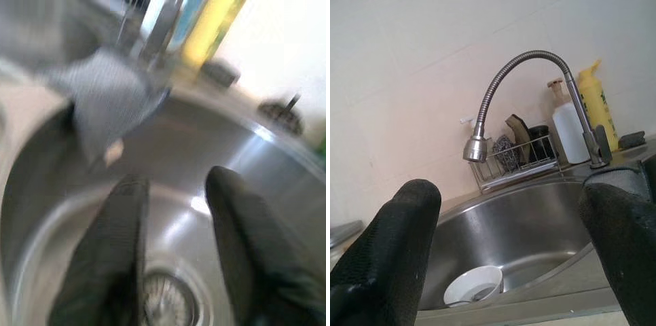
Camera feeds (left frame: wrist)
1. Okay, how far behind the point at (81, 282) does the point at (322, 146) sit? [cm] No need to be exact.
Approximately 30 cm.
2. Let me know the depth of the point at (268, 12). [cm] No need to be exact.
Approximately 38 cm.
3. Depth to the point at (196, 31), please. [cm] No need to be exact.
Approximately 38 cm.
